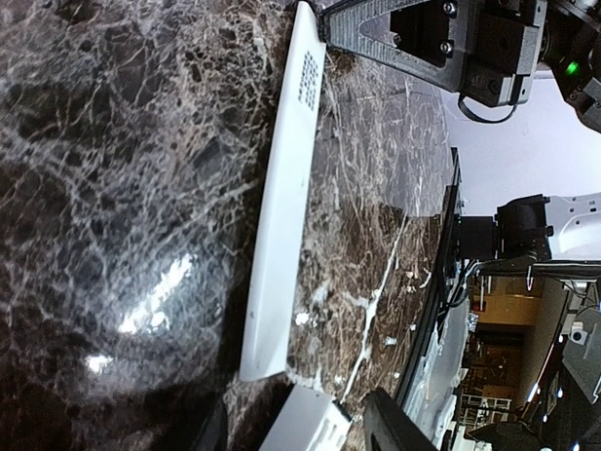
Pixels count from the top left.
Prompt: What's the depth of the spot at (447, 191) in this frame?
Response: In camera coordinates, the spot at (447, 191) has a depth of 18.3in.

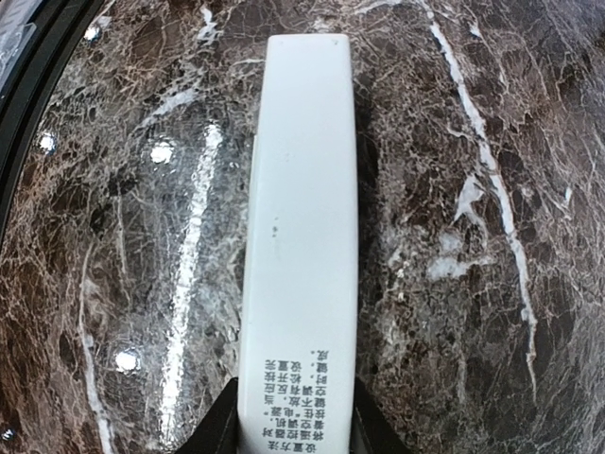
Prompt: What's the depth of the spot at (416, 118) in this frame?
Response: In camera coordinates, the spot at (416, 118) has a depth of 4.6in.

